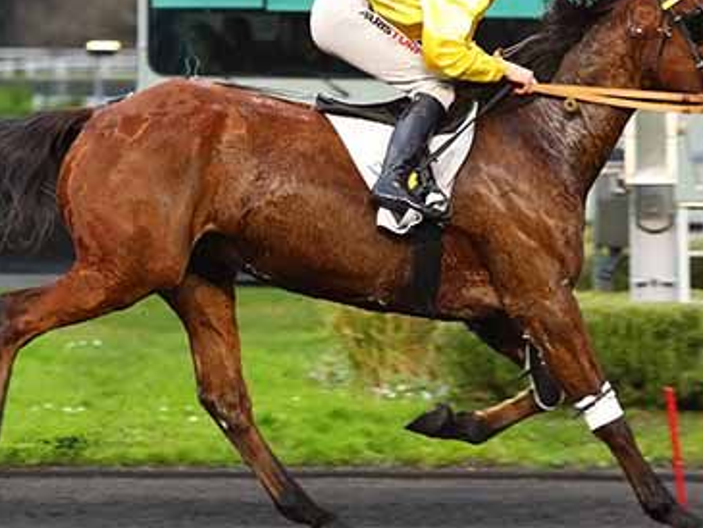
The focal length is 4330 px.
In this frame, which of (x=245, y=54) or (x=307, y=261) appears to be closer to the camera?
(x=307, y=261)

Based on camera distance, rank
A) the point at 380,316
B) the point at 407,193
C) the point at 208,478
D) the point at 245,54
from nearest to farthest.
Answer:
the point at 407,193, the point at 208,478, the point at 380,316, the point at 245,54

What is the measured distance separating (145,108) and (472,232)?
1221 mm

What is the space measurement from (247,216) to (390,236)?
1.64ft

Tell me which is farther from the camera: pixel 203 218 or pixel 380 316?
pixel 380 316

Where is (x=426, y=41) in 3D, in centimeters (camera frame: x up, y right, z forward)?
(75, 25, 1462)

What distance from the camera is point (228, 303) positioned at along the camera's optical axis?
15.6 metres

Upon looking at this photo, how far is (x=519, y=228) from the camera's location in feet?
48.4

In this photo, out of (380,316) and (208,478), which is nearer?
(208,478)

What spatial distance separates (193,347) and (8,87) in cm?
6358

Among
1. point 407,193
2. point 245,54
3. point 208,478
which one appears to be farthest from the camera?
point 245,54

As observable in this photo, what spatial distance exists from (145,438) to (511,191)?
14.7 ft

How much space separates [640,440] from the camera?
61.5 ft

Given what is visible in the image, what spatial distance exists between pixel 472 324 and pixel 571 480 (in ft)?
6.43

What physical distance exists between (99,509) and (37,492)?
2.60 feet

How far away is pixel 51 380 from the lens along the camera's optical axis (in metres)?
21.5

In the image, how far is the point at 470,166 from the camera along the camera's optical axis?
14.9m

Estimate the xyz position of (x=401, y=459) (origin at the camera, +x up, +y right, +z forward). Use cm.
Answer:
(-82, 21, 1830)

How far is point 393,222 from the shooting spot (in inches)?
577

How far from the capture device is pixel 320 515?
14706 millimetres

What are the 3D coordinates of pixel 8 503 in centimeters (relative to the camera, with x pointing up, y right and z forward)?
(-89, -127, 1609)

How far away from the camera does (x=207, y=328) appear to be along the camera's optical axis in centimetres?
1546

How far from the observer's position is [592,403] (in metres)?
14.6
